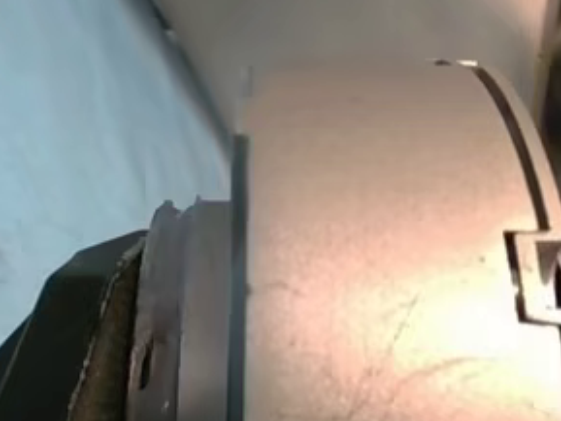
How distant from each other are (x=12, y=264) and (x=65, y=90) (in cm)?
12.8

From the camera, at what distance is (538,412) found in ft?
0.223

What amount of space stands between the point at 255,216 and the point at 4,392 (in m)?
0.027

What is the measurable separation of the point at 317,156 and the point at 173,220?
0.020m

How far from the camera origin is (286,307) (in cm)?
6.9

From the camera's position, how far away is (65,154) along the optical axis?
0.308 meters

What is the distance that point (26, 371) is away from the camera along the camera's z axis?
0.069 metres

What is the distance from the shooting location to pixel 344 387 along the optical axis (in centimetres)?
6.6

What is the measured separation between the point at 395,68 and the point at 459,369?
0.039m

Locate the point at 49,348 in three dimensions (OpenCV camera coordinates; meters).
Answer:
(-0.021, 0.013, 0.071)

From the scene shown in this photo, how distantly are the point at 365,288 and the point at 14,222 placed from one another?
0.637 feet

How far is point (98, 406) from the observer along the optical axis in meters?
0.071

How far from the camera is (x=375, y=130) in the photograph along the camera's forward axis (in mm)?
82

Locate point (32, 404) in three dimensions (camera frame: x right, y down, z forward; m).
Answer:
(-0.021, 0.017, 0.066)

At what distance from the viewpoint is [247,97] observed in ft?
0.276

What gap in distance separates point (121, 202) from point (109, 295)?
0.958 feet

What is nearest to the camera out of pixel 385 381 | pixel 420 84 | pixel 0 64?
pixel 385 381

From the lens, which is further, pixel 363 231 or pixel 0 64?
pixel 0 64

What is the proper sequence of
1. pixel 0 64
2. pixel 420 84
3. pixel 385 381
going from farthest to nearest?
pixel 0 64 → pixel 420 84 → pixel 385 381

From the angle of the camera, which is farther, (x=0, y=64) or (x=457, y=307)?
(x=0, y=64)

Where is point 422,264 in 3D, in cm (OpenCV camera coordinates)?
(1.4, 0.5, 7.3)

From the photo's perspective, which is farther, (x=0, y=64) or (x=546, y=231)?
(x=0, y=64)

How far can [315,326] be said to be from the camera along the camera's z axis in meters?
0.068
